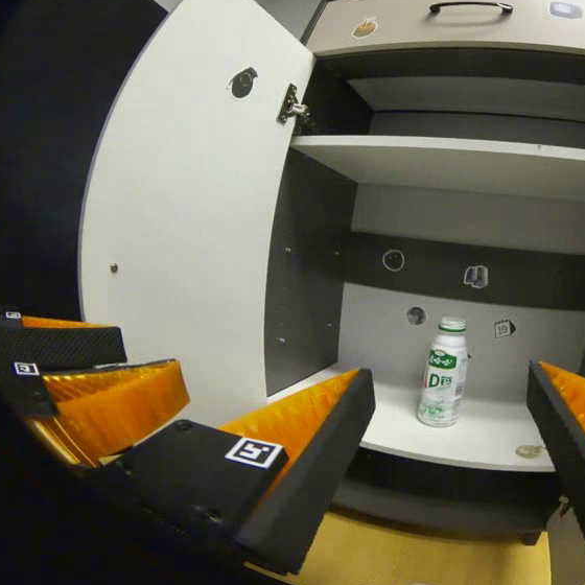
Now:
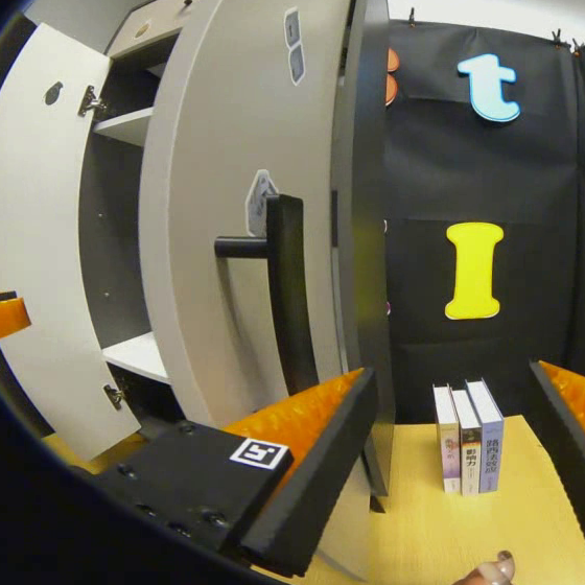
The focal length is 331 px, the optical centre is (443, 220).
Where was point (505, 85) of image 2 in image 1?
out of view
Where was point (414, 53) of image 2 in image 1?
out of view
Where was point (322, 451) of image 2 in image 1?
on the gripper
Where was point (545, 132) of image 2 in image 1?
out of view
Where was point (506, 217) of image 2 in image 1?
out of view
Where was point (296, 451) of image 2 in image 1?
on the gripper
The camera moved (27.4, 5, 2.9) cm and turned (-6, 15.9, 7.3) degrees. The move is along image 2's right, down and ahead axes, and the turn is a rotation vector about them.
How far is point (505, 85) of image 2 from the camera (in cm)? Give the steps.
Same point in image 1: out of view, so can't triangulate
Estimated depth ≈ 104.7 cm
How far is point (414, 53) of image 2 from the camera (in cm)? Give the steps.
Same point in image 1: out of view, so can't triangulate
Estimated depth ≈ 100.2 cm
